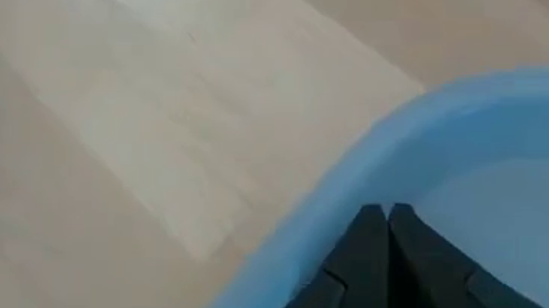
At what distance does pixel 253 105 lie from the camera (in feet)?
0.564

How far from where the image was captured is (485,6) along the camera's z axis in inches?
6.01

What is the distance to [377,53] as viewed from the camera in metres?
0.161

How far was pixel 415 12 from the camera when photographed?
0.526 ft

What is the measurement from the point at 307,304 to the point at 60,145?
157mm

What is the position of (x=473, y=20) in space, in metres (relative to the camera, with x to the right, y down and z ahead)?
(0.066, -0.045, 0.153)

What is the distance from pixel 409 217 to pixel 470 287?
31mm

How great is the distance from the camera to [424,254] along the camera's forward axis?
3.00 inches

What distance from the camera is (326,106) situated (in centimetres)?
16.3

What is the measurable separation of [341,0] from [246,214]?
0.269 ft

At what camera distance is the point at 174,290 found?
16.5 centimetres

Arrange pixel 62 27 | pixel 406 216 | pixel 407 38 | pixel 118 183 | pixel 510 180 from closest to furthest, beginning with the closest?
1. pixel 406 216
2. pixel 510 180
3. pixel 407 38
4. pixel 118 183
5. pixel 62 27

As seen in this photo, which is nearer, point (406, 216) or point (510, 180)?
point (406, 216)

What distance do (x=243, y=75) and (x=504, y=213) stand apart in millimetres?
100

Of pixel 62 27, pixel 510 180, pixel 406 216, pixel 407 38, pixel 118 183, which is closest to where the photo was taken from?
pixel 406 216

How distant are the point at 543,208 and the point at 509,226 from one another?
11 millimetres

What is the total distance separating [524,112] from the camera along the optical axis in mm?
133

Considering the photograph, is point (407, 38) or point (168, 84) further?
point (168, 84)

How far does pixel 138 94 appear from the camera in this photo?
0.619 feet

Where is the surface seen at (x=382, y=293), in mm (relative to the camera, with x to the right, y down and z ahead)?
(15, 19, 65)

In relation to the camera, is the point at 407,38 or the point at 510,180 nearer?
the point at 510,180

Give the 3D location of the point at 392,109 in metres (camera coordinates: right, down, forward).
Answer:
(0.039, -0.014, 0.154)

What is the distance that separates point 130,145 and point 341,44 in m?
0.084
